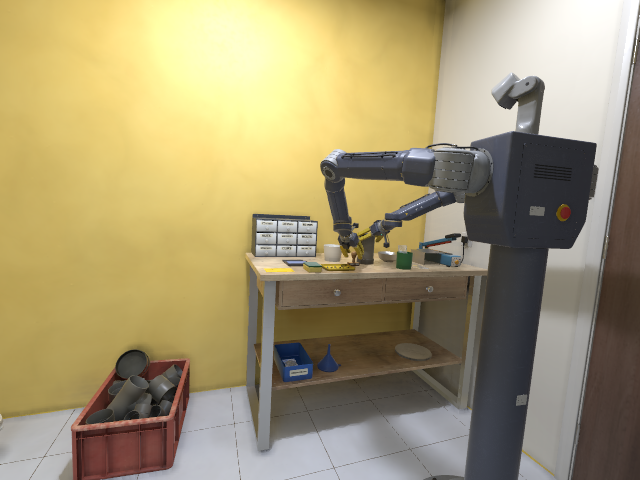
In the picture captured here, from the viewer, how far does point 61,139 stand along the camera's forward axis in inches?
59.73

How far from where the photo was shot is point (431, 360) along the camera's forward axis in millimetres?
1804

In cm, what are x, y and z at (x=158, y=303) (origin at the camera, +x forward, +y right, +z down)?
(174.7, -90.7, 35.6)

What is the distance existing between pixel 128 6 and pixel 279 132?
931mm

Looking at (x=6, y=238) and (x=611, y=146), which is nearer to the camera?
(x=611, y=146)

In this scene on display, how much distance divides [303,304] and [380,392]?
0.965 metres

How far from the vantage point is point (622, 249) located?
1.193 m

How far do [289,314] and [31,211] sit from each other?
144.4 centimetres

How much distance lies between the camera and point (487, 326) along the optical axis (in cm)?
96.4

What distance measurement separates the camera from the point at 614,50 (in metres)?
1.227

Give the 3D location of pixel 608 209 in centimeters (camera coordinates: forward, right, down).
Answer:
(122.8, 113.9, -12.0)

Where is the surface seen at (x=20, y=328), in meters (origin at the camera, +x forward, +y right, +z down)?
(1.550, -1.492, 0.441)

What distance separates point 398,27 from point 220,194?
1.583 m

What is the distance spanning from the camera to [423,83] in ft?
7.028

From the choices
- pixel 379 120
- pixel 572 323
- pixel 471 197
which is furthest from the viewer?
pixel 379 120

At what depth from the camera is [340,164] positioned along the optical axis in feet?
3.720

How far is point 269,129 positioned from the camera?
183.7 cm

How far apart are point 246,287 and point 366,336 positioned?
2.838 ft

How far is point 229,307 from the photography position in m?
1.880

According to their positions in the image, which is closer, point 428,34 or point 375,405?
point 375,405

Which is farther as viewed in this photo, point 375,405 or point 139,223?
point 375,405

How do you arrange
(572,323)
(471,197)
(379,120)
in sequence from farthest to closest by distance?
1. (379,120)
2. (572,323)
3. (471,197)

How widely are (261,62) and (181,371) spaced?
182.2 centimetres
